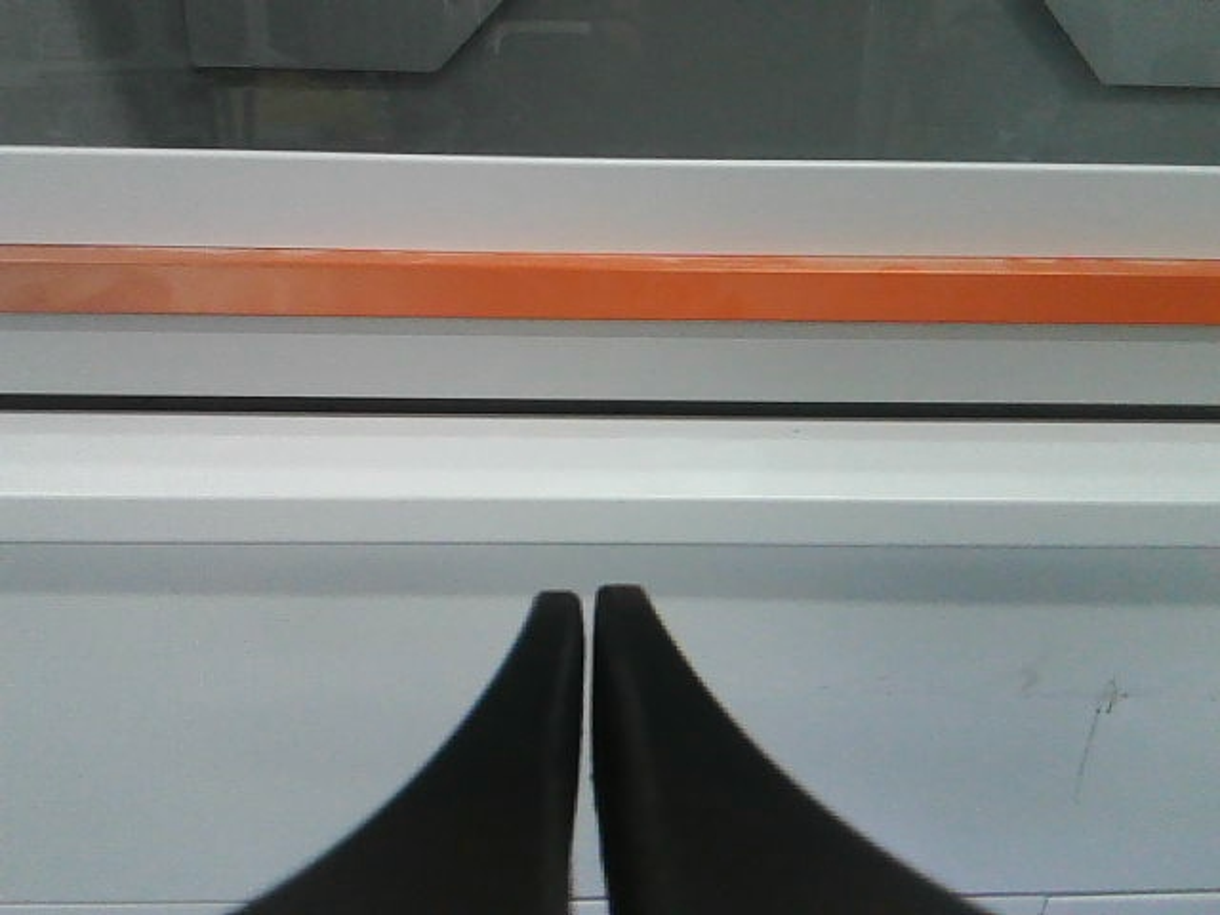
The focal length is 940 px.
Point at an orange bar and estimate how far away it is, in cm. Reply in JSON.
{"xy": [612, 286], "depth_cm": 36.1}
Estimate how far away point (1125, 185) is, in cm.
37.3
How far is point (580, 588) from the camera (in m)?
0.366
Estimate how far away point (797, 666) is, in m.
0.383
